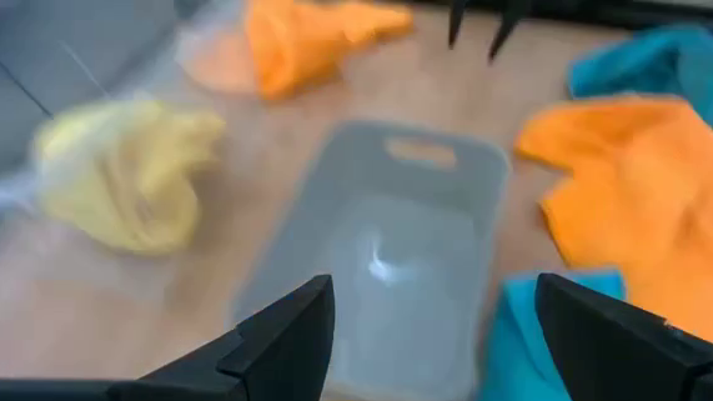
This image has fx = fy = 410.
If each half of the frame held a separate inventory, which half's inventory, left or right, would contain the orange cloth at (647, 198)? Right.
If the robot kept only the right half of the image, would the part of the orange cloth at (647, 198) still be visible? Yes.
